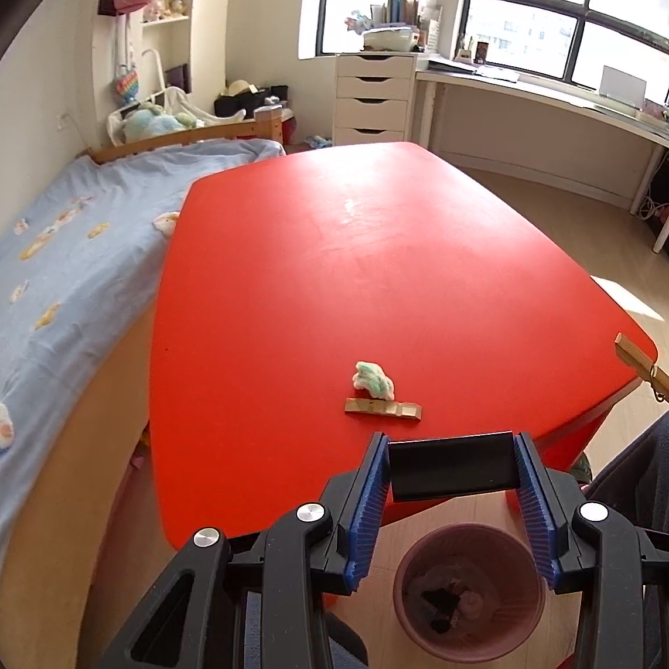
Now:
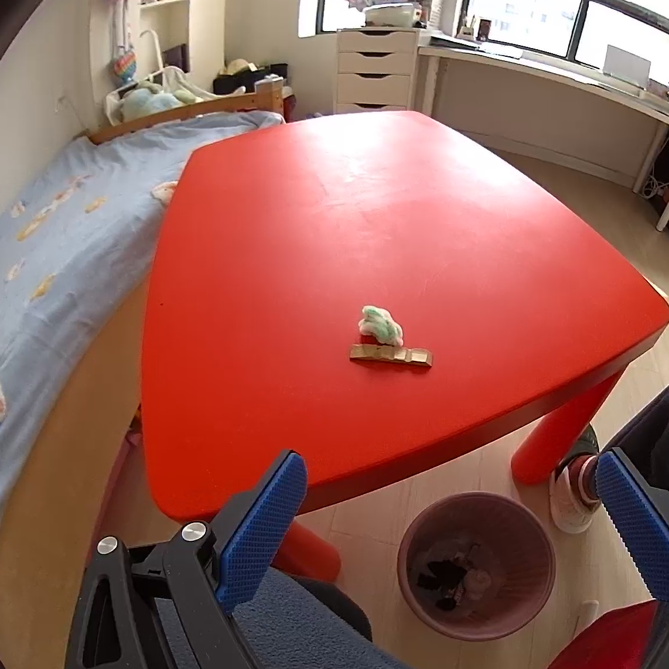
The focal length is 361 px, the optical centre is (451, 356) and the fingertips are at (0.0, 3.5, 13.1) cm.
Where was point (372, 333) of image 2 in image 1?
[365, 388]
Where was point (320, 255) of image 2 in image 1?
[316, 303]
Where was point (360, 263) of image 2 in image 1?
[355, 313]
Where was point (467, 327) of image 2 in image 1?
[456, 380]
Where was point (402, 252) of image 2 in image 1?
[395, 302]
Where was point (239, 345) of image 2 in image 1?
[241, 395]
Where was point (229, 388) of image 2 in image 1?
[232, 435]
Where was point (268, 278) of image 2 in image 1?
[266, 327]
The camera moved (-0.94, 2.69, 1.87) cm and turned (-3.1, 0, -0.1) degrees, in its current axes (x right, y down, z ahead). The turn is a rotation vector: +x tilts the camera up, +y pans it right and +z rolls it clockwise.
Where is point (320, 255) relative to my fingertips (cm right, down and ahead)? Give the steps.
Same point in image 1: (316, 303)
Lens distortion: too large to triangulate
Depth by eye ≈ 32.3 cm
Right of the camera ≈ -12.7 cm
Down from the camera ≈ -9.8 cm
Offset = (right, down, depth) - fingertips = (-12.7, -9.8, 32.3) - (0.0, 3.5, 13.1) = (-12.7, -13.3, 19.2) cm
Between the fingers? no
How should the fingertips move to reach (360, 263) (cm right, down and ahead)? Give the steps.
Same point in image 1: (355, 313)
Lens distortion: too large to triangulate
Depth by eye ≈ 32.2 cm
Right of the camera ≈ -8.5 cm
Down from the camera ≈ -8.7 cm
Offset = (right, down, depth) - fingertips = (-8.5, -8.7, 32.2) - (0.0, 3.5, 13.1) = (-8.5, -12.2, 19.1) cm
Between the fingers? no
